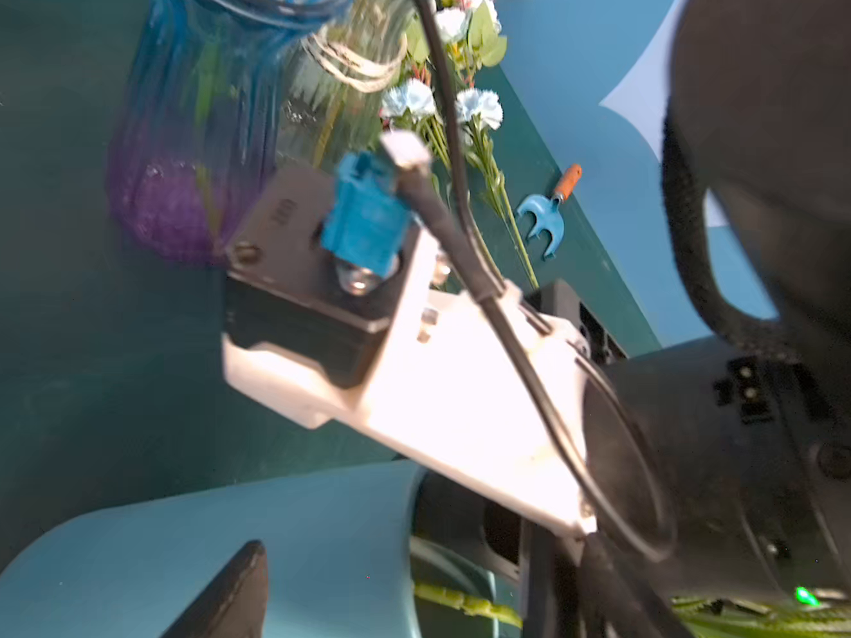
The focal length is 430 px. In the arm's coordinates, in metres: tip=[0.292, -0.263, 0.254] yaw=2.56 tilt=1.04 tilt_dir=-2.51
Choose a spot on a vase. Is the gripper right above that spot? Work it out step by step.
Vase: at (193, 148)
Spot straight below the gripper: (231, 533)
Gap right in the image ≈ -0.072 m
Gap up in the image ≈ 0.179 m
Image right, in the arm's axes = (cos(yaw), sin(yaw)) = (cos(2.56), sin(2.56)) = (-0.836, 0.549)
Image up, in the arm's axes = (-sin(yaw), cos(yaw)) = (-0.549, -0.836)
Move = gap right × image right + gap up × image up = -0.072 × (-0.836, 0.549) + 0.179 × (-0.549, -0.836) = (-0.038, -0.189) m
Target = tip + move = (0.292, -0.263) + (-0.038, -0.189) = (0.254, -0.452) m
Distance to move = √((-0.038)² + (-0.189)²) = 0.193 m
Lined up (within 0.02 m)? 0.193 ≥ 0.02, so no
